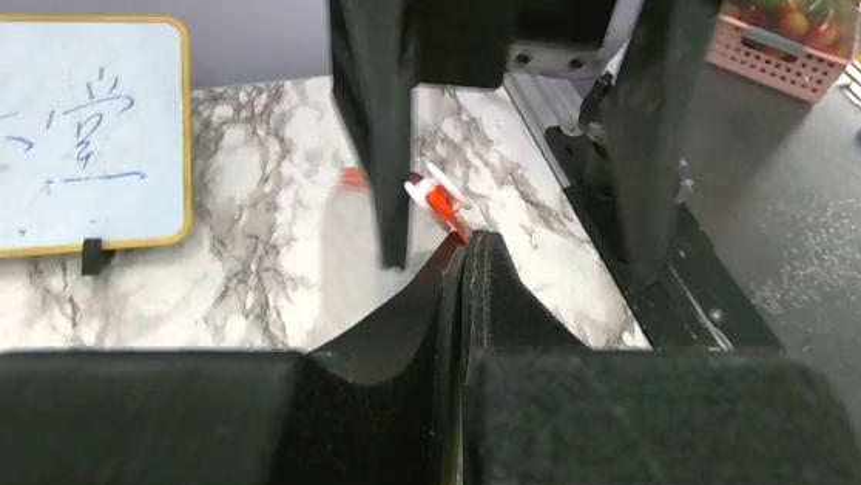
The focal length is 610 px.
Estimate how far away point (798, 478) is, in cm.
2.9
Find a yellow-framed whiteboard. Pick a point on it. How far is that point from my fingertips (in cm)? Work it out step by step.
Where the fingertips would meet: pixel (470, 244), depth: about 14.9 cm
Yellow-framed whiteboard: pixel (85, 138), depth: about 52.6 cm
Forward = object depth - fingertip depth = 52.6 - 14.9 = 37.7 cm
Right of the fingertips: about -35.7 cm
Down from the fingertips: about -4.5 cm
Distance = sqrt(forward^2 + right^2 + down^2) = sqrt(37.7^2 + (-35.7)^2 + (-4.5)^2) = 52.1 cm
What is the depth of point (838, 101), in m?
0.877
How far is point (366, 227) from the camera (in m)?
0.604
